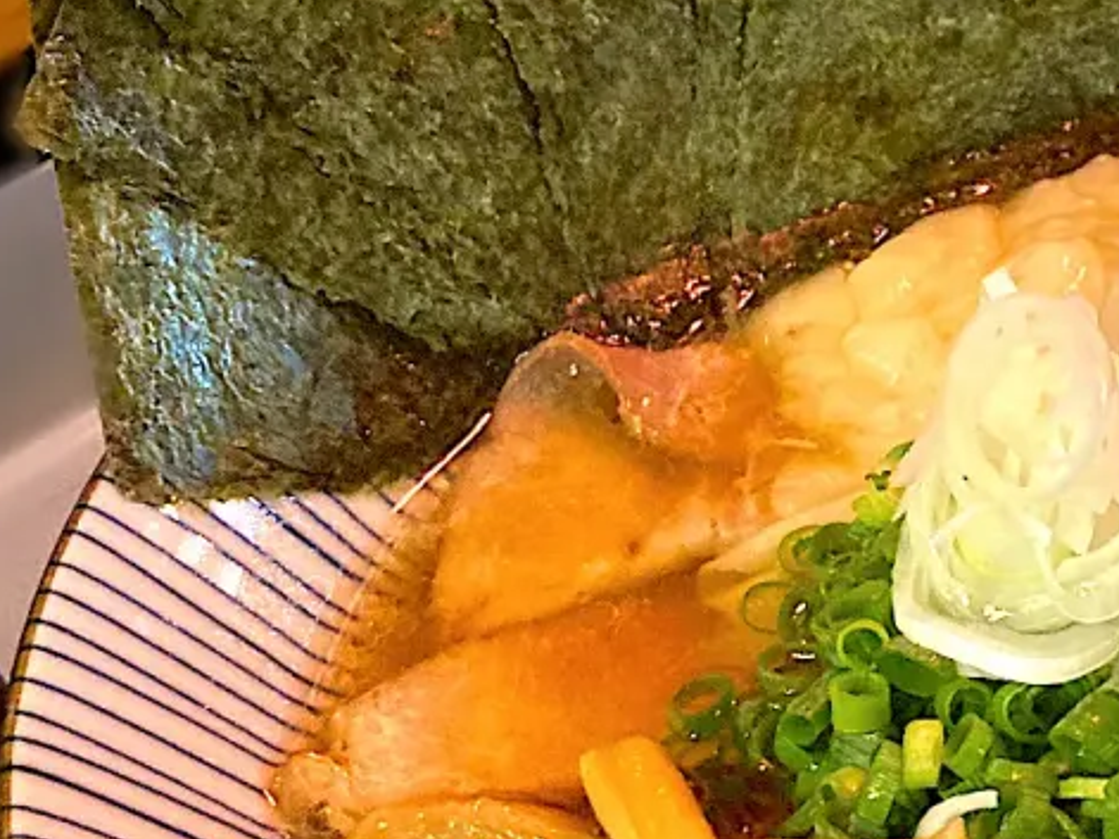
From the camera, how far is the shredded white leek located at (1048,500), in m? 0.384 m
